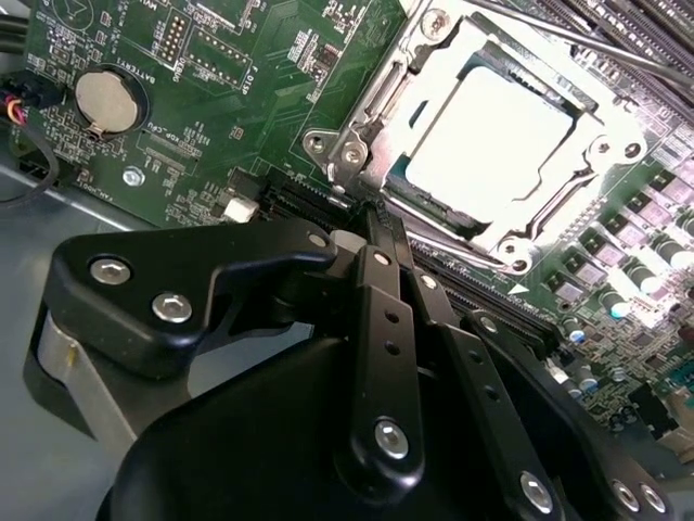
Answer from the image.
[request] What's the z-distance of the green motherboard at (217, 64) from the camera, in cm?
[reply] around 13.9cm
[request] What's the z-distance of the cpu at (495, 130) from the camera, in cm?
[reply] around 13.9cm
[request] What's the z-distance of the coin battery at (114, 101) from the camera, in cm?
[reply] around 14.0cm
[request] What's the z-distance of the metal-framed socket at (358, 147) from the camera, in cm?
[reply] around 14.5cm
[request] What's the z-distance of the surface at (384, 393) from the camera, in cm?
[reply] around 7.2cm
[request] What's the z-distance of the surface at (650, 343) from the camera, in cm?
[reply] around 19.4cm
